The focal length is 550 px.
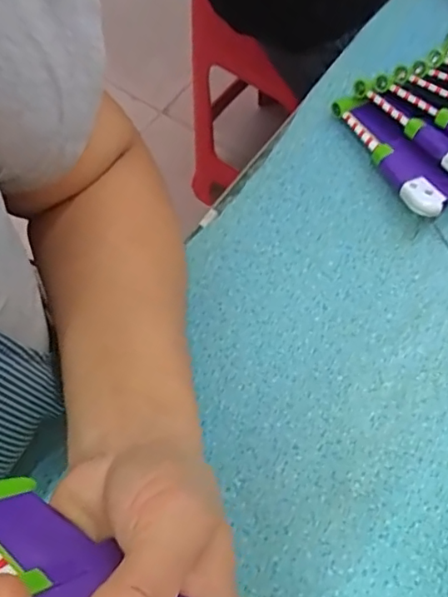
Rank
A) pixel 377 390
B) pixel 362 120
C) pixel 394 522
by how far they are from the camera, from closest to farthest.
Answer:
pixel 394 522 < pixel 377 390 < pixel 362 120

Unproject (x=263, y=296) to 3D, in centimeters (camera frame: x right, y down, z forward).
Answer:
(2.9, 0.0, 37.1)

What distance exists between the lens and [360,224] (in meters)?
0.392

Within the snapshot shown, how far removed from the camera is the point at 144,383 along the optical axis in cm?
25.0

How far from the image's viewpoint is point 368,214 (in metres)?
0.395

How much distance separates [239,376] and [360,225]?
0.468 feet

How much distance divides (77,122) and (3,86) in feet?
0.161

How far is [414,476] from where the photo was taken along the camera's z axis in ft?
1.005

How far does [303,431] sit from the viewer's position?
1.068 ft

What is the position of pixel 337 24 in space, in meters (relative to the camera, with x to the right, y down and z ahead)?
(0.159, -0.366, 0.765)

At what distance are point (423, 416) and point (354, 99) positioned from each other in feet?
0.808

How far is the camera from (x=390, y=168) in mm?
389

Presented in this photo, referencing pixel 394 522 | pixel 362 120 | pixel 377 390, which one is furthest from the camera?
pixel 362 120

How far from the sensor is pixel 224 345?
35.6 centimetres

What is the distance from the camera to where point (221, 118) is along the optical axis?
152.3 centimetres

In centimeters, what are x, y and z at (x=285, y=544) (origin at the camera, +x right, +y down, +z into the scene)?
(3.5, 14.0, 29.6)

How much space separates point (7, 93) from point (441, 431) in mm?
283

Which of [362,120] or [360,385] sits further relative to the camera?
[362,120]

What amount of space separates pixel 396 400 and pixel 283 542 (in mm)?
110

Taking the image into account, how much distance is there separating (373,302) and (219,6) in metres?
0.585

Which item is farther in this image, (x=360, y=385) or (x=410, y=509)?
(x=360, y=385)

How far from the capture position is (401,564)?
28.6cm

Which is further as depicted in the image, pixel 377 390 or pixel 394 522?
pixel 377 390
